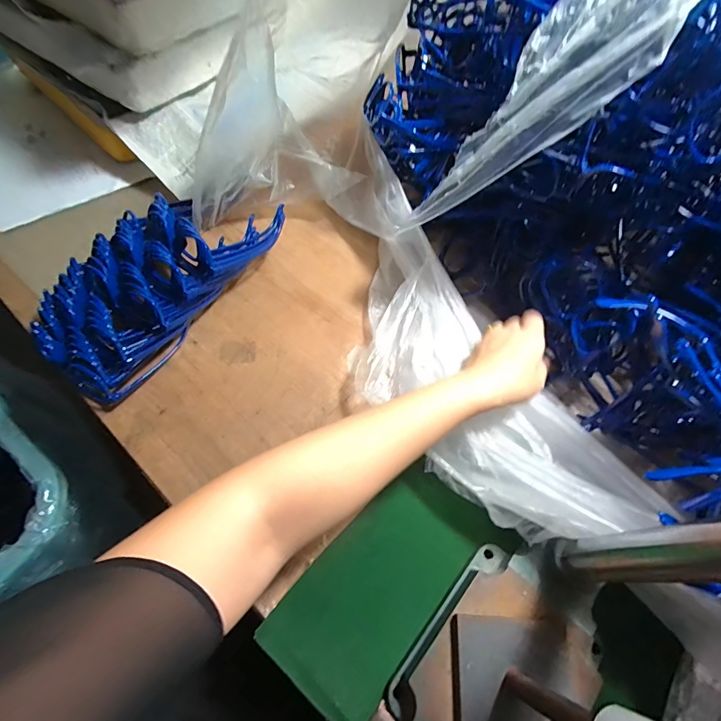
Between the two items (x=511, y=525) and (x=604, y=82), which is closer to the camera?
(x=604, y=82)

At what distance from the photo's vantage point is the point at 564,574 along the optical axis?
1.006ft

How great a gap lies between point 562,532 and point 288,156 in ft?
1.653

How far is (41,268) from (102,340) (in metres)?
0.263

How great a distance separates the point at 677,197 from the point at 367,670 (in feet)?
1.507

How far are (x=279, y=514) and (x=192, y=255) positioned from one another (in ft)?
1.094

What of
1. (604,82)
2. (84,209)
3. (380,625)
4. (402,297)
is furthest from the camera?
(84,209)

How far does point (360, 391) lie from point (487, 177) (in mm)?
230

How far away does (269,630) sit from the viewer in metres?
0.316

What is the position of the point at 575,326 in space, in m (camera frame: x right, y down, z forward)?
(0.202, -0.032, 0.368)

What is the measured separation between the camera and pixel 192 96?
560 millimetres

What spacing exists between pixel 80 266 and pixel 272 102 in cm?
28.3

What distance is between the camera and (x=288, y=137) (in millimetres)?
515

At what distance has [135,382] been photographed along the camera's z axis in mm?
417

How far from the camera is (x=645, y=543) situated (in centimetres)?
23.3

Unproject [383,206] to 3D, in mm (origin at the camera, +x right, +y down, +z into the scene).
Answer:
(28, -188, 478)

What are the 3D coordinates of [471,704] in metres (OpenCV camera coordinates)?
(0.076, 0.234, 0.267)

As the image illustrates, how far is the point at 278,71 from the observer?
446 mm

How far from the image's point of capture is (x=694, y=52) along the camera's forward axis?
0.872ft

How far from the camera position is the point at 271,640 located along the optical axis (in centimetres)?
31.3

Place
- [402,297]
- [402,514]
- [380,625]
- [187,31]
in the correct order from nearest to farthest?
[380,625]
[402,514]
[402,297]
[187,31]

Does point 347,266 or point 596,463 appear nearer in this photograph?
point 596,463

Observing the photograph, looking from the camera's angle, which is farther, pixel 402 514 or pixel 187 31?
pixel 187 31
